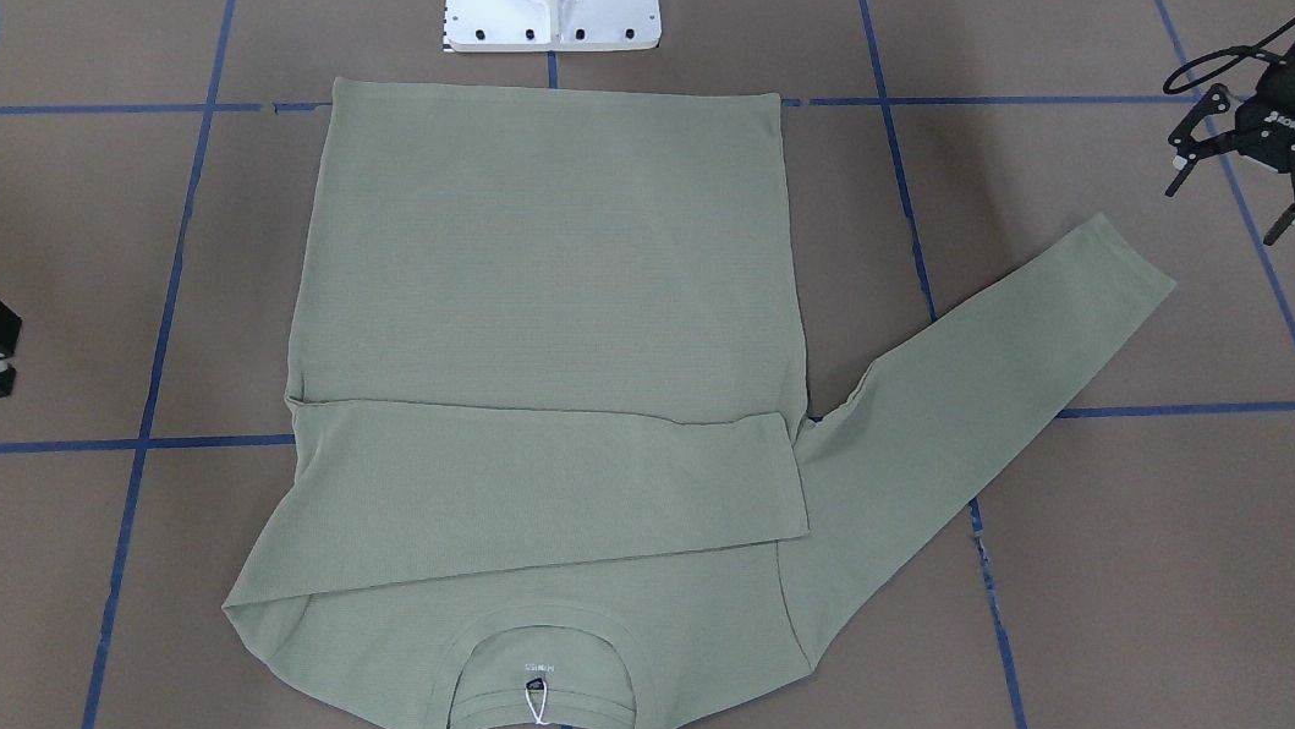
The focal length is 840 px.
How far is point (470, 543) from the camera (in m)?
0.778
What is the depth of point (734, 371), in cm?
86.4
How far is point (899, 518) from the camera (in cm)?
80.8
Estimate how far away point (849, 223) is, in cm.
95.5
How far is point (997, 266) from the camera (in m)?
0.933
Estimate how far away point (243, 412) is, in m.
0.825
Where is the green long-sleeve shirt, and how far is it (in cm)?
(564, 478), 80.8 cm
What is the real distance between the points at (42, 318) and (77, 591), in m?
0.281
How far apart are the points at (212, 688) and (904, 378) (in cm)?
70.9
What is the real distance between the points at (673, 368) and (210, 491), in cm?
45.7
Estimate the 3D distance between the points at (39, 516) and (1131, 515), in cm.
103.4
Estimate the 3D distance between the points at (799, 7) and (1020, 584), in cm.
72.1
